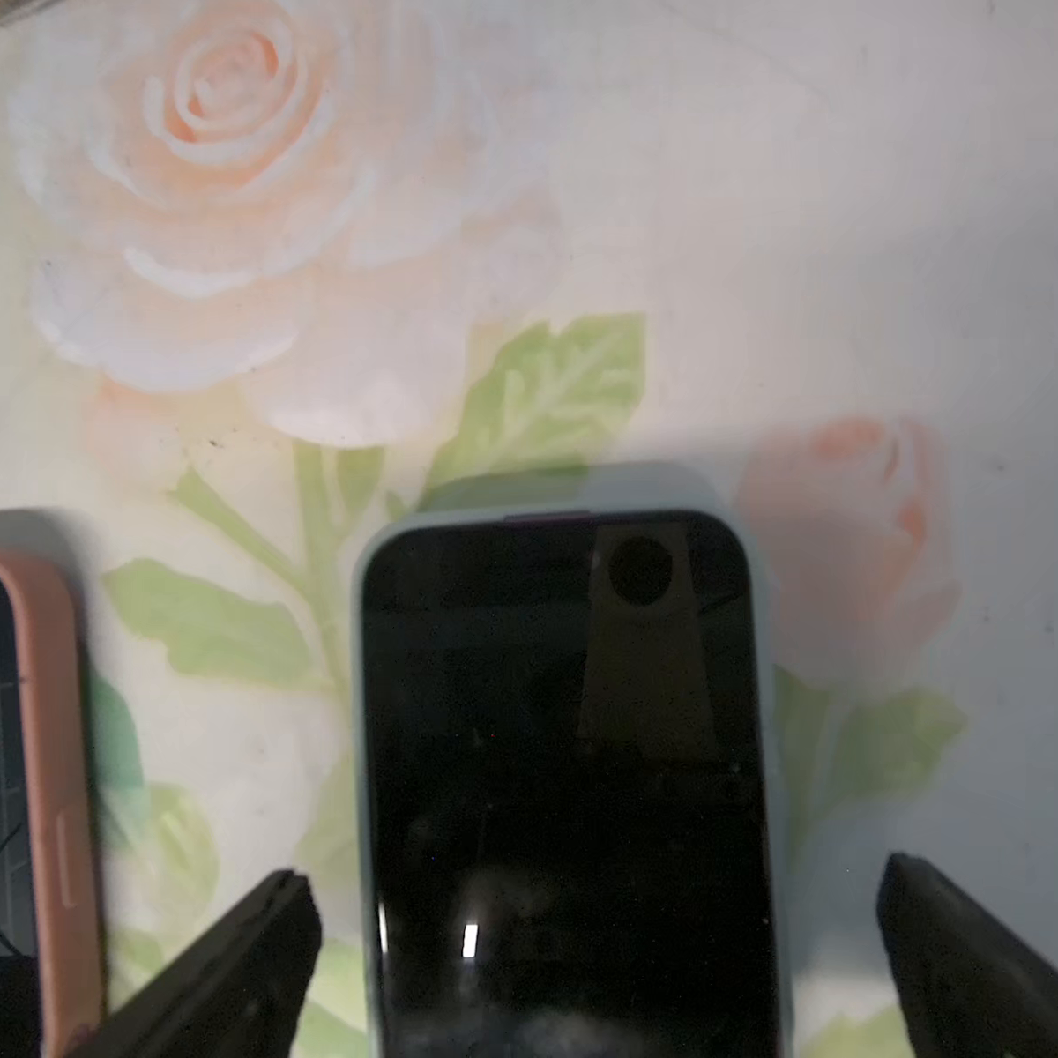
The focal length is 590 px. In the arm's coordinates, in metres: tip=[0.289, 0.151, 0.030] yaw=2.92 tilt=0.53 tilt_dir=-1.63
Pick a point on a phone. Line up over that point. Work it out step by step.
Phone: pixel (570, 821)
Spot straight below the gripper: (589, 869)
Error right in the picture ≈ -0.004 m
Error up in the picture ≈ 0.007 m
Picture right, in the arm's axes = (cos(yaw), sin(yaw)) = (cos(2.92), sin(2.92)) = (-0.976, 0.220)
Picture up, in the arm's axes = (-sin(yaw), cos(yaw)) = (-0.220, -0.976)
Move = error right × picture right + error up × picture up = -0.004 × (-0.976, 0.220) + 0.007 × (-0.220, -0.976) = (0.002, -0.008) m
Goal = tip + move = (0.289, 0.151) + (0.002, -0.008) = (0.291, 0.143) m
Distance to move = √(0.002² + (-0.008)²) = 0.008 m
Lined up before moving (within 0.02 m)? 0.008 < 0.02, so yes
